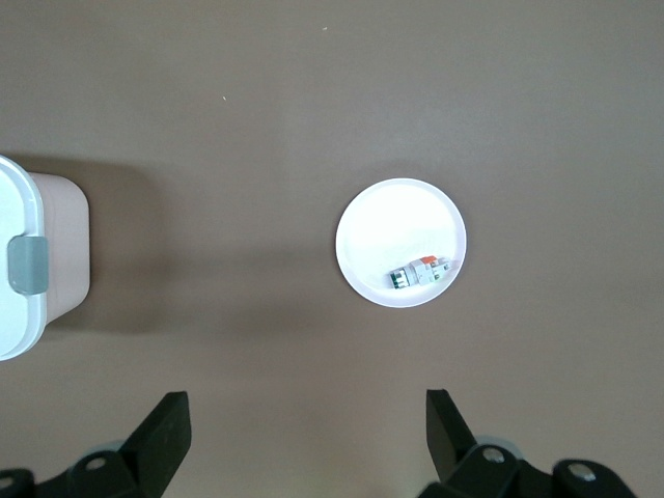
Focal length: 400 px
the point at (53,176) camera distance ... 20.7 in
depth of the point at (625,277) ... 23.2 in
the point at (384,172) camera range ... 22.5 in
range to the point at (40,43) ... 21.6 in
